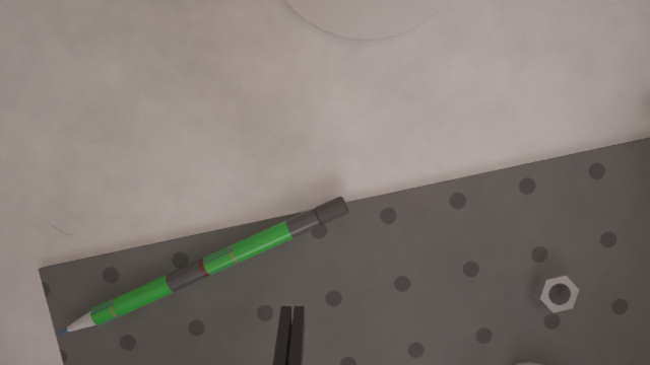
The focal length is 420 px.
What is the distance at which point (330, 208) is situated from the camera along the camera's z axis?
0.618 ft

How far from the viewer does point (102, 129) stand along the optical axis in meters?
0.20

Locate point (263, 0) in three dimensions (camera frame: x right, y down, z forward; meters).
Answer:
(-0.028, -0.084, 0.193)

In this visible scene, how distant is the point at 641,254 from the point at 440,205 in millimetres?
100

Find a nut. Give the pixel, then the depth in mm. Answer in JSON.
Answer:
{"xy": [563, 296], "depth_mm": 197}

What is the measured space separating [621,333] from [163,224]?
0.23 metres

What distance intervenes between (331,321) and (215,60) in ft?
0.45

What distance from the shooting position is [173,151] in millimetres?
197

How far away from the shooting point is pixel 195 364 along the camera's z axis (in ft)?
0.66

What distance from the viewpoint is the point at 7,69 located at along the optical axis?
0.19 meters

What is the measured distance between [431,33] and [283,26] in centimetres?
6.9

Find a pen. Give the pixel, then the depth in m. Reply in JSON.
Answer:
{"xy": [211, 264], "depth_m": 0.189}

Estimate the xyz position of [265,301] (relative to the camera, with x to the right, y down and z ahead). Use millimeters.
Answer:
(-28, 57, 200)

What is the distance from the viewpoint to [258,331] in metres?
0.20

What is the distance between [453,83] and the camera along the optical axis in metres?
0.20

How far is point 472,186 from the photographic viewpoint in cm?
19.7
